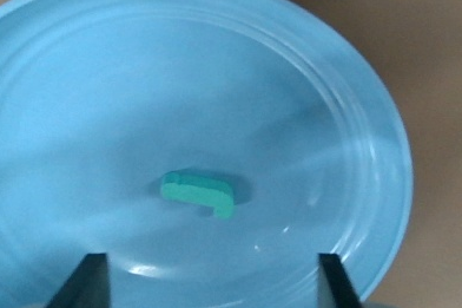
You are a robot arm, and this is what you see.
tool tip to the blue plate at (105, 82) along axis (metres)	0.019
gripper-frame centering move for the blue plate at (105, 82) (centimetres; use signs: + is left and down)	[4.3, -6.7]
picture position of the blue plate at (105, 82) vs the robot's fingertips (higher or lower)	higher
